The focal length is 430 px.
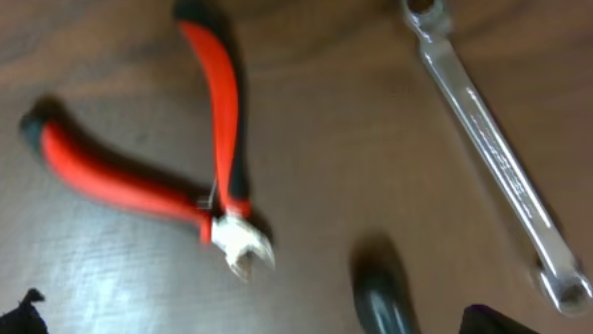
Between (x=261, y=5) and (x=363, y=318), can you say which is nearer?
(x=261, y=5)

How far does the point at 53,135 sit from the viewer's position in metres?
0.15

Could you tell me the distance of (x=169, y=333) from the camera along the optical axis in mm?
186

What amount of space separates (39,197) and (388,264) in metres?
0.15

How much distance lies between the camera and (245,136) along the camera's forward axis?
0.17 meters

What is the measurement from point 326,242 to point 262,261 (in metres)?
0.03

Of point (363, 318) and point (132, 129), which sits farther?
point (363, 318)

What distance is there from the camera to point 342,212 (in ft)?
0.61

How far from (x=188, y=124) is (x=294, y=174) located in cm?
4.7

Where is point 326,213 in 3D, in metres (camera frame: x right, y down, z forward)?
(0.012, 0.020, 0.185)

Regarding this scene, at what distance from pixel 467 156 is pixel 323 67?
72 mm

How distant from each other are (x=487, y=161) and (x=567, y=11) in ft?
0.21

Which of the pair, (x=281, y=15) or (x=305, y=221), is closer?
(x=281, y=15)

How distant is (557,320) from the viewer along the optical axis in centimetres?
21.9

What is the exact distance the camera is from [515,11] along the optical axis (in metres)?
0.18

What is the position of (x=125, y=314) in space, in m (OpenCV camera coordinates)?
(-0.075, 0.065, 0.180)

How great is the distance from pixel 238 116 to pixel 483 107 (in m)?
0.10

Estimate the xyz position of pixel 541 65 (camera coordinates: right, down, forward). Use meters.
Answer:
(0.098, -0.040, 0.185)

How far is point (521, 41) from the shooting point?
18.1cm

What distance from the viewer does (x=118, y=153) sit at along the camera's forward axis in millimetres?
163

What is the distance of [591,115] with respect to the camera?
195 mm
